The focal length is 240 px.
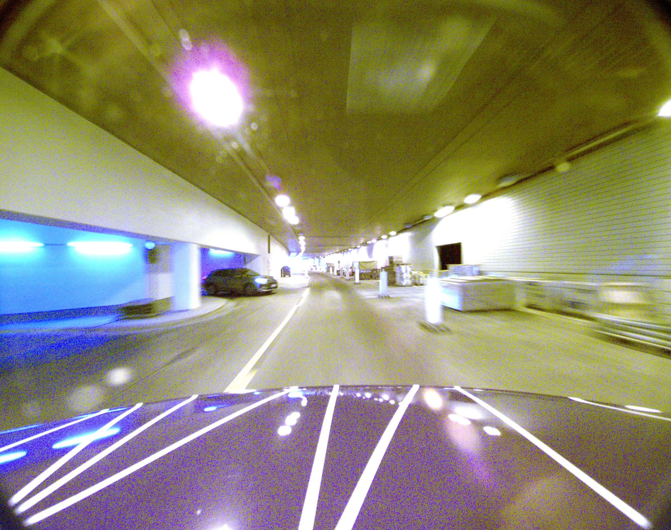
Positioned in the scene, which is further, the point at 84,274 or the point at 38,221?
the point at 84,274

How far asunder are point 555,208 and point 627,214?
1810mm

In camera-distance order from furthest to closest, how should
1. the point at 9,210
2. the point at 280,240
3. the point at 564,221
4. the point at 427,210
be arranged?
the point at 280,240
the point at 427,210
the point at 564,221
the point at 9,210

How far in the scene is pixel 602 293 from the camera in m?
5.40

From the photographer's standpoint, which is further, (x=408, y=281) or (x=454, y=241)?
(x=408, y=281)

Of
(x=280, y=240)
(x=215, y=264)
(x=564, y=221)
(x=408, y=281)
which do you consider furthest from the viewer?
(x=280, y=240)

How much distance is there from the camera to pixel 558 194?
7.22 meters

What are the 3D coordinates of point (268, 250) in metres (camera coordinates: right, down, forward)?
(-5.87, -1.47, 20.31)

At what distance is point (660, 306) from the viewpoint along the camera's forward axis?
500 cm

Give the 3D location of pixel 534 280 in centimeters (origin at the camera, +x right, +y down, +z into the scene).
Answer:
(670, 42, 797)

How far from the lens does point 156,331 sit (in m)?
6.36

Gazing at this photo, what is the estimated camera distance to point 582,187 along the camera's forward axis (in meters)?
6.54

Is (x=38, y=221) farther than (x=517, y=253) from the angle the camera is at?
No

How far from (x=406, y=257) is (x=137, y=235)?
1790 centimetres

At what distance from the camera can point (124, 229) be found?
535cm

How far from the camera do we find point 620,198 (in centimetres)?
571

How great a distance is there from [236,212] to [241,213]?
316mm

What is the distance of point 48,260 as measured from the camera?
751cm

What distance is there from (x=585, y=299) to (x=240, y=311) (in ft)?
34.0

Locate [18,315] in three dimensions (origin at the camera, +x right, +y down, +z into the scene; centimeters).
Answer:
(-1005, 152, 744)

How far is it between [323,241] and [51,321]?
74.8 feet

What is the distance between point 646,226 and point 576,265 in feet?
5.52

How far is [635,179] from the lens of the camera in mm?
5446
